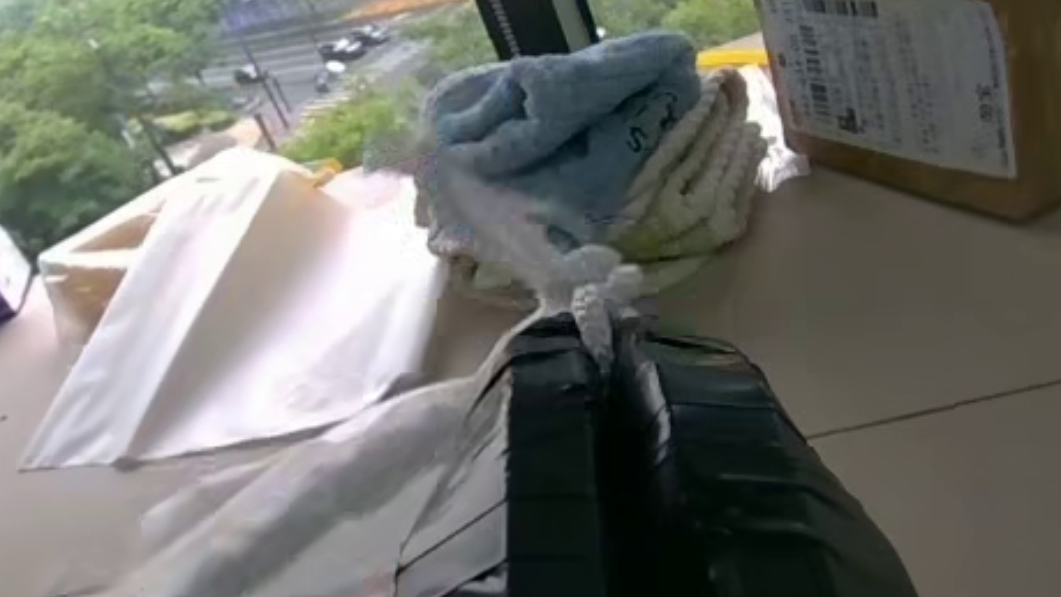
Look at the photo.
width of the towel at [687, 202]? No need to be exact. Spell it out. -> fifty millimetres
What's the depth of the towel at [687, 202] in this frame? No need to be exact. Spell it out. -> three hundred eighty-six millimetres
